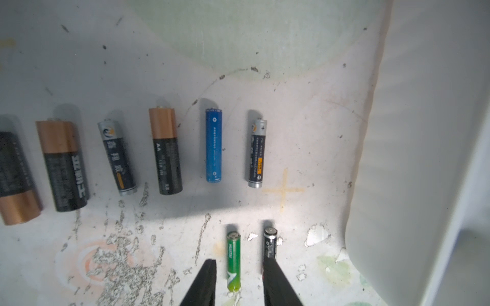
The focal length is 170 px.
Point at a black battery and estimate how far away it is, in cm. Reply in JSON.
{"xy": [270, 242], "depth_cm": 12.5}
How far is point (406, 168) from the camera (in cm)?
9.0
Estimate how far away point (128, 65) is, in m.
0.10
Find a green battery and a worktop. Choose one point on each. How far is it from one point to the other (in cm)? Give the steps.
Green battery: pixel (233, 260), depth ≈ 12.5 cm
Worktop: pixel (305, 132), depth ≈ 12.2 cm
Offset in the image plane ≈ 10.0 cm
Depth offset = 12.5 - 12.2 = 0.3 cm
Total distance = √(offset in the image plane² + depth offset²) = √(10.0² + 0.3²) = 10.0 cm
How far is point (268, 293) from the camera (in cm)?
7.7
